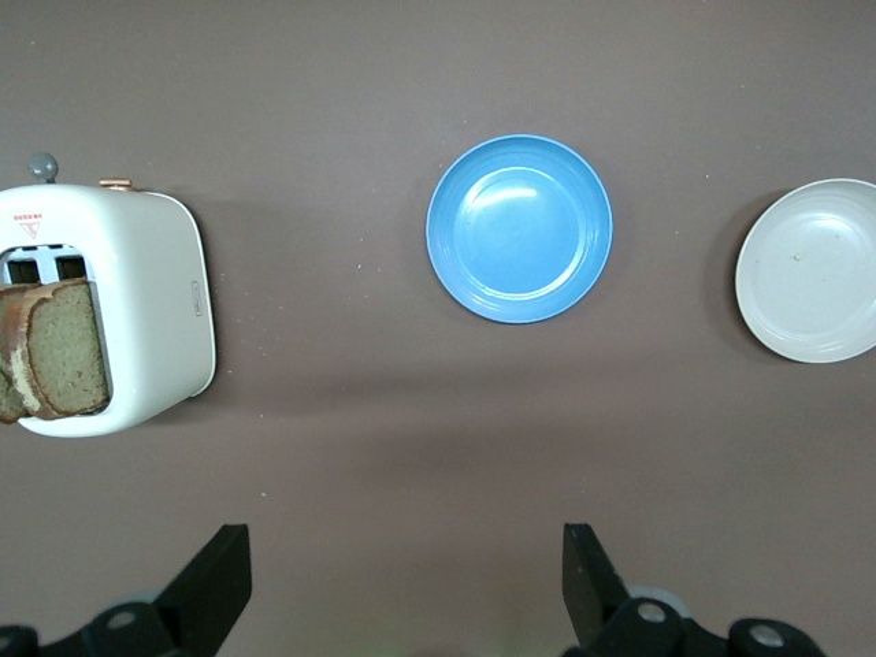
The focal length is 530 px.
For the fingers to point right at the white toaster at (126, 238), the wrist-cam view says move up.
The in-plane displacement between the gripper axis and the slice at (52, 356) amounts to 0.294 m to the left and 0.023 m up.
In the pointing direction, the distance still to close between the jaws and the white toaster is 0.308 m.
